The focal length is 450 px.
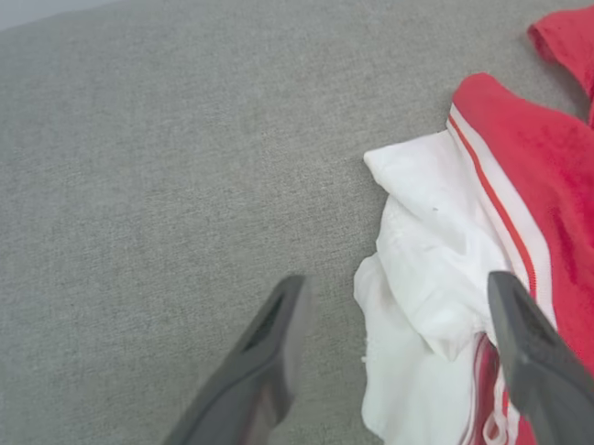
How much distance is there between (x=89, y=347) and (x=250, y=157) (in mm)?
132

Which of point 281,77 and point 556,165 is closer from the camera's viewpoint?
point 556,165

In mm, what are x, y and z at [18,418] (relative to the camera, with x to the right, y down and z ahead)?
(-137, 99, 260)

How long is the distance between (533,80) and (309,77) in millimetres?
146

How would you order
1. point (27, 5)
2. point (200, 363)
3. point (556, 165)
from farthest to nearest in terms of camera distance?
point (27, 5)
point (200, 363)
point (556, 165)

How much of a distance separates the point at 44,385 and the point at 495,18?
34.7cm

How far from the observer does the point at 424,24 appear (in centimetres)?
29.7

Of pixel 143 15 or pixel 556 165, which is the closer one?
pixel 556 165

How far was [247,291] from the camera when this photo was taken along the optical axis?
0.25 metres

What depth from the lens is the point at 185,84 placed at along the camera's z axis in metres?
0.32

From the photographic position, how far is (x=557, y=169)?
18.8 cm

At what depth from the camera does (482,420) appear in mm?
176

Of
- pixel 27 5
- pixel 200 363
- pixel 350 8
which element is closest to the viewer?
pixel 200 363

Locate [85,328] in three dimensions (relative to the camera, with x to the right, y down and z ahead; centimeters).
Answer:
(-10.8, 5.5, 26.6)

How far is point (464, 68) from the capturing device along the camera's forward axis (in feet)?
0.89

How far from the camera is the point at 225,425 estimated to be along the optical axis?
7.1cm

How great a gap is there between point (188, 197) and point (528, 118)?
0.638 ft

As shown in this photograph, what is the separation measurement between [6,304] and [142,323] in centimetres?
8.3

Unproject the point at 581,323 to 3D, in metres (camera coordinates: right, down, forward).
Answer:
(0.117, 0.043, 0.167)

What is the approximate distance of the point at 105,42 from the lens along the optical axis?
359 millimetres

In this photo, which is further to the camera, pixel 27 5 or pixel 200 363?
pixel 27 5

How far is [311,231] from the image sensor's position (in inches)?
9.96

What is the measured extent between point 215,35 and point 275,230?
164mm
